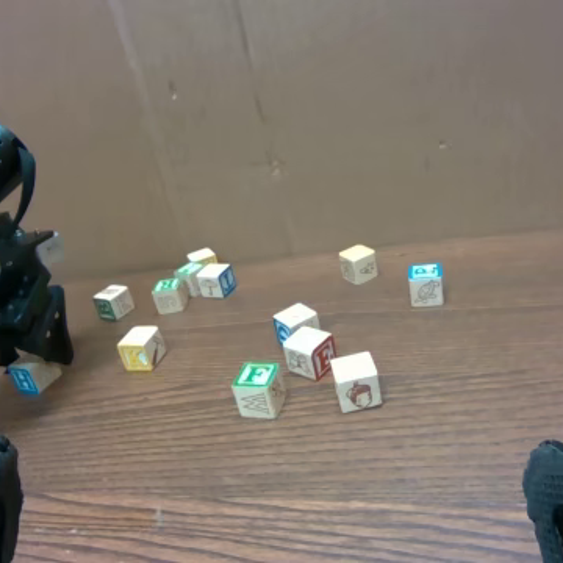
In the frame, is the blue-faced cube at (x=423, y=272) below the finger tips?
no
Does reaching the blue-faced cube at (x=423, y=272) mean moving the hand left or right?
right
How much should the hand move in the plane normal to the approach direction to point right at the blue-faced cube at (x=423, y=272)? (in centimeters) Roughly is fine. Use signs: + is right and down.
13, 12
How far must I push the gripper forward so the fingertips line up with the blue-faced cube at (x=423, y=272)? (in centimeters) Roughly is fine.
37
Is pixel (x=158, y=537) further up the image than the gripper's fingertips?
no
